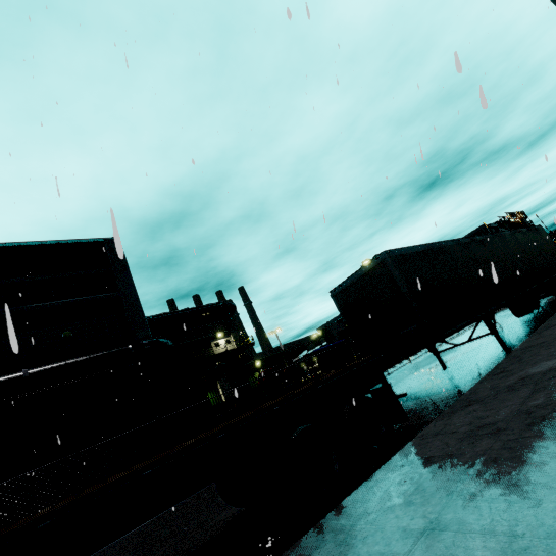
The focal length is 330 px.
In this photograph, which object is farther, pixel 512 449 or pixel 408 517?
pixel 512 449

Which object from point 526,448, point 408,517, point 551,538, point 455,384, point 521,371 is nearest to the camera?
point 551,538

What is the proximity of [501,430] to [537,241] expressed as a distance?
17915mm

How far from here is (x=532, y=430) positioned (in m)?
3.13

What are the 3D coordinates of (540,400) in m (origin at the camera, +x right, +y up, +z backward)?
(2.95, -1.40, -3.77)

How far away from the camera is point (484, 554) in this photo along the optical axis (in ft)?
6.07

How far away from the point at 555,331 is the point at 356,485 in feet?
18.8

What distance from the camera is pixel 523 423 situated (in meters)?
3.34

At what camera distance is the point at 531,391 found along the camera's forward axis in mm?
4207

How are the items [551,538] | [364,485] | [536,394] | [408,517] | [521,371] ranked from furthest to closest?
[521,371], [536,394], [364,485], [408,517], [551,538]

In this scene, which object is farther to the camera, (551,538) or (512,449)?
(512,449)

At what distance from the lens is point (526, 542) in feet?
5.94

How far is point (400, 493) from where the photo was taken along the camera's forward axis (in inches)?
119

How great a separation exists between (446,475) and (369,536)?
3.09 feet

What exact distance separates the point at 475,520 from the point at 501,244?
15.1 m

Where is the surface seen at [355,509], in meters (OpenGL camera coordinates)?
(0.73, -2.23, -3.09)

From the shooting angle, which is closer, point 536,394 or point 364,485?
point 364,485

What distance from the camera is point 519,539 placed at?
1.85 m

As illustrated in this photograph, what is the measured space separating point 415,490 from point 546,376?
288 centimetres

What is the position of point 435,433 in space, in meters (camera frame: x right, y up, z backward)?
(2.02, -2.02, -4.24)

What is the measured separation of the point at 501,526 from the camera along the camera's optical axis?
2013mm

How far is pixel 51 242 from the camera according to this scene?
64.3 ft

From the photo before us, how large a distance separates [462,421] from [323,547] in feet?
8.30
